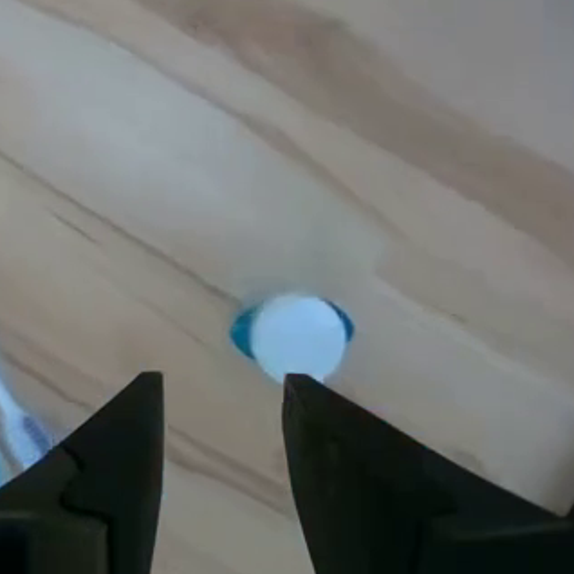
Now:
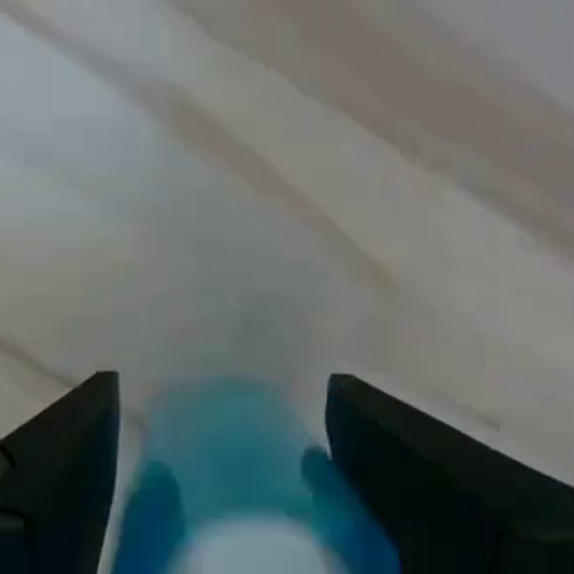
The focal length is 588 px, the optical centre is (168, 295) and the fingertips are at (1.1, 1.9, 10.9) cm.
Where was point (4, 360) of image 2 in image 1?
[179, 276]
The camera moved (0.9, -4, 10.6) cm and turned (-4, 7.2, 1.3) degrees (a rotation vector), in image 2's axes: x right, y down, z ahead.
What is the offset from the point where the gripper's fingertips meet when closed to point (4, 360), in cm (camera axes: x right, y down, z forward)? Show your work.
In image 1: (179, 276)
Lens distortion: small
With the camera's turn undone = (179, 276) rotated by (4, -7.2, -1.3) degrees = (104, 235)
Shift in y = 235 - 360 = -125 px
Pixels from centre = 235 - 295 = -60 px
Depth = (focal length × move down - pixels from centre × move ahead) / shift = (588 × (-4) - (-60) × 10.6) / (-125) = (-2352 - (-636)) / (-125) = -1716 / (-125) = 13.7 cm
Right of the camera = (x - centre x) × depth / focal length = (4 - 168) × 13.7 / 588 = -3.8 cm
Down from the camera = (y - centre y) × depth / focal length = (360 - 295) × 13.7 / 588 = 1.5 cm
From the fingertips = (right, down, depth) - fingertips = (-3.8, 1.5, 13.7) - (1.1, 1.9, 10.9) = (-4.9, -0.4, 2.8) cm
Between the fingers? no
